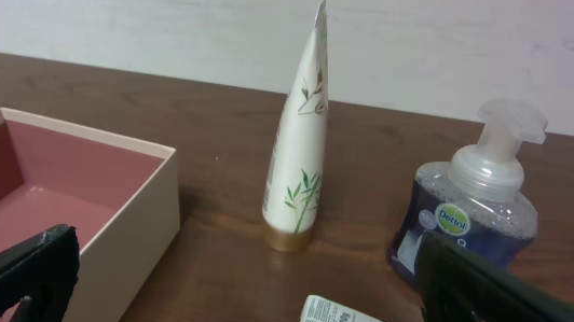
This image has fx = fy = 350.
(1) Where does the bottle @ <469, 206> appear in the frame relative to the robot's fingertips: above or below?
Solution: Above
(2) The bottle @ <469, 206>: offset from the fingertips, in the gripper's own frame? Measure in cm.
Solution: Right: 15.3 cm, down: 7.4 cm, forward: 12.2 cm
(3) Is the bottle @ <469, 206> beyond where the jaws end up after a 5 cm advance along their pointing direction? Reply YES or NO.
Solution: YES
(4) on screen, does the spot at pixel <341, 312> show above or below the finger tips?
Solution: Below
